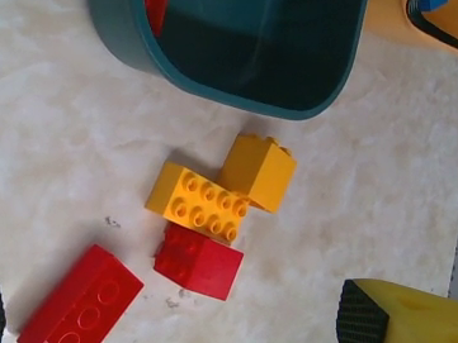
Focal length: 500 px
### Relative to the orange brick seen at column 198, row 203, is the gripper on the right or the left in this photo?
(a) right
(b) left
b

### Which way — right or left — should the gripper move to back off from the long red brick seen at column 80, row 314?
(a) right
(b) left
a

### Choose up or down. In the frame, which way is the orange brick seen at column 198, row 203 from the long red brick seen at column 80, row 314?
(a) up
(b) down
a

